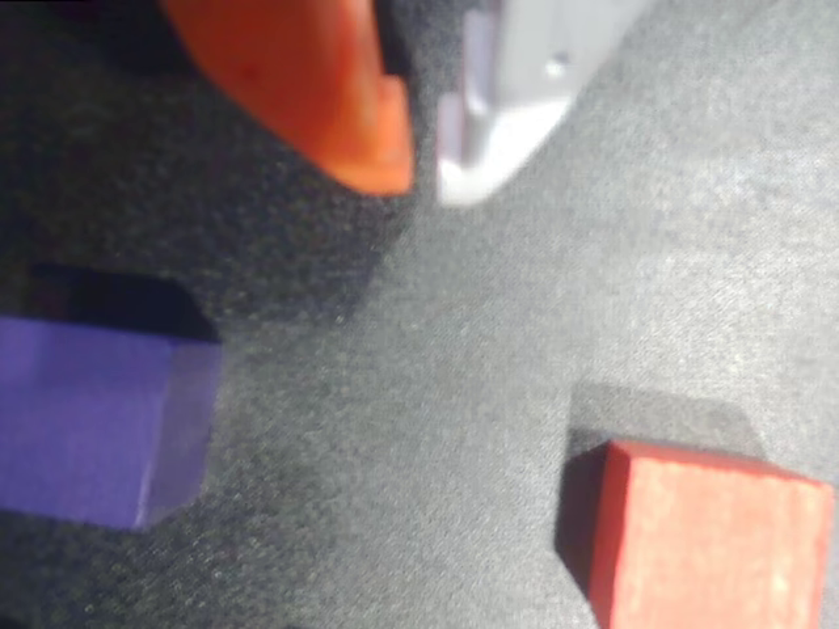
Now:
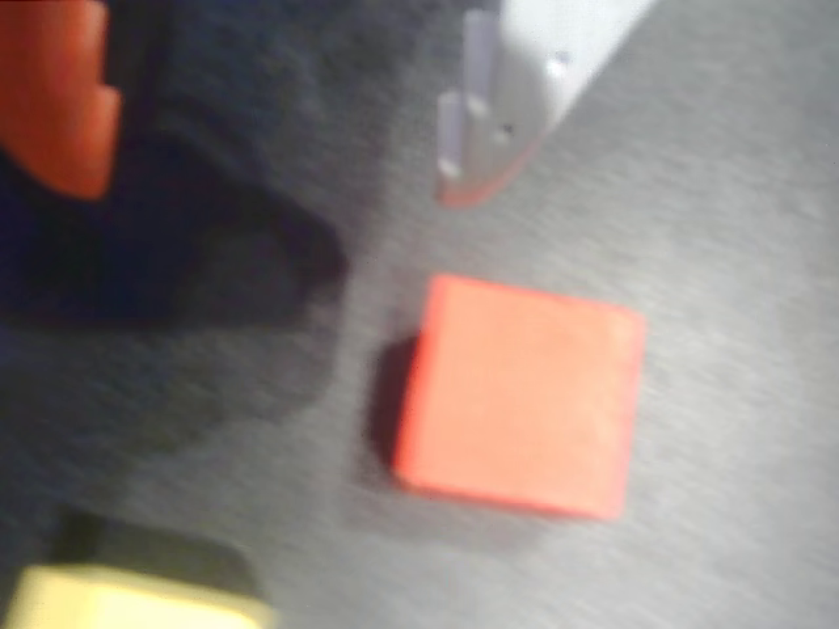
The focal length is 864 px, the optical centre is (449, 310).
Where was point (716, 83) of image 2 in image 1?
out of view
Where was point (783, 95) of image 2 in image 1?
out of view
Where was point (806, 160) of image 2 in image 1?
out of view
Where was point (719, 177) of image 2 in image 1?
out of view
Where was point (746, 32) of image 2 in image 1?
out of view
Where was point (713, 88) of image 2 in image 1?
out of view
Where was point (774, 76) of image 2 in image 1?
out of view
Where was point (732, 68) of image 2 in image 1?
out of view
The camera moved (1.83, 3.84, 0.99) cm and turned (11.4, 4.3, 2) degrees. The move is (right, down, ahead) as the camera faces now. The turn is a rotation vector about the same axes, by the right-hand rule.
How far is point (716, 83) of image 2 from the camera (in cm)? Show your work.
Same point in image 1: out of view, so can't triangulate
Depth by eye ≈ 14.7 cm
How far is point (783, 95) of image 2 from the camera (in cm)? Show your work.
Same point in image 1: out of view, so can't triangulate
Depth by eye ≈ 14.7 cm
